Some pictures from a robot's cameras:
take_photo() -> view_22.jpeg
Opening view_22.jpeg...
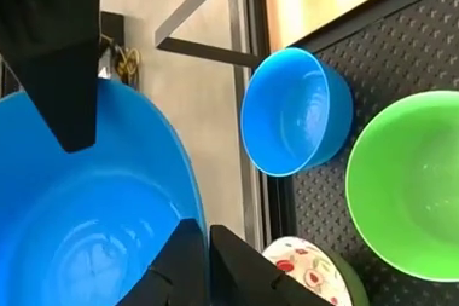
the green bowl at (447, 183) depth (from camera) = 28 centimetres
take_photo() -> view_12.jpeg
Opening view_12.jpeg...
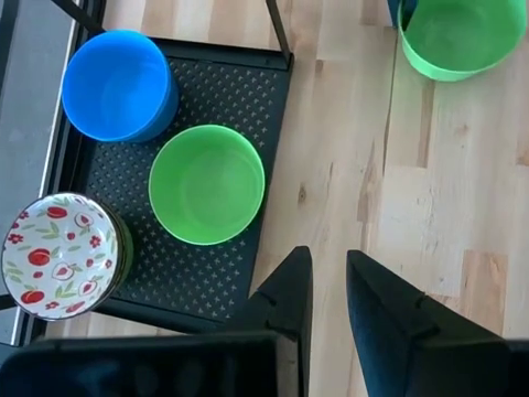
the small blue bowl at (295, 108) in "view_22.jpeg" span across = 11 centimetres
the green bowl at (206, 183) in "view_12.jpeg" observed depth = 39 centimetres
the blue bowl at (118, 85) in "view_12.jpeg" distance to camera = 41 centimetres
